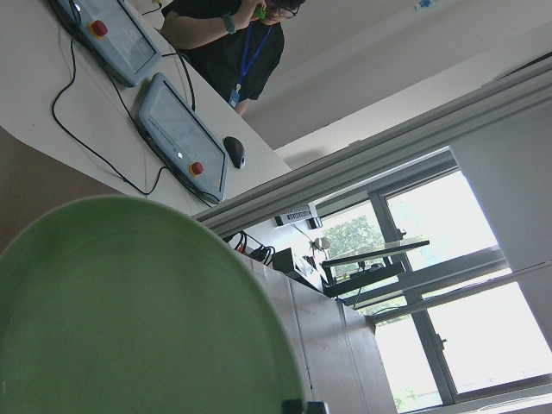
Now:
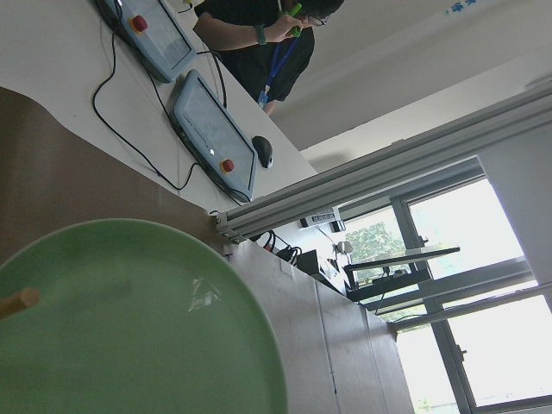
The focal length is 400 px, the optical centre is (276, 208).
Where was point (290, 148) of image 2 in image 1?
[263, 148]
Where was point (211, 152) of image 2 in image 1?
[179, 155]
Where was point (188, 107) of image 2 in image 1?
[154, 111]
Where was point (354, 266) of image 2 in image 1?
[330, 263]
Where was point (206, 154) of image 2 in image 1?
[174, 158]
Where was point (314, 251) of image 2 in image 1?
[289, 249]
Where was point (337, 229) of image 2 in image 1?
[314, 226]
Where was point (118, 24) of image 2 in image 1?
[77, 29]
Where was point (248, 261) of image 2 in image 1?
hidden
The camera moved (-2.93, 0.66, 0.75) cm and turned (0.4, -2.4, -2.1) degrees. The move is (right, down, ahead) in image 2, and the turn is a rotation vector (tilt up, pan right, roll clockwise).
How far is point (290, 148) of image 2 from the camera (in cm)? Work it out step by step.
In image 1: (263, 148)
Lens distortion: small
Corrected for the turn = (263, 148) rotated by (-0.4, 2.4, 2.1) degrees = (282, 151)
Parallax in x = 282 - 290 = -8 px, too small to triangulate
Depth ≈ 159.3 cm
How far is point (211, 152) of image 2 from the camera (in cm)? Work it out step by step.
In image 1: (179, 155)
Lens distortion: small
Corrected for the turn = (179, 155) rotated by (-0.4, 2.4, 2.1) degrees = (199, 155)
Parallax in x = 199 - 211 = -12 px
Pixels from centre = 199 - 276 = -77 px
Depth = (focal length * move right - pixels from centre * move ahead) / parallax = (400 * (-2.93) - (-77) * 0.75) / (-12) = (-1172 - (-57.75)) / (-12) = -1114.25 / (-12) = 92.9 cm
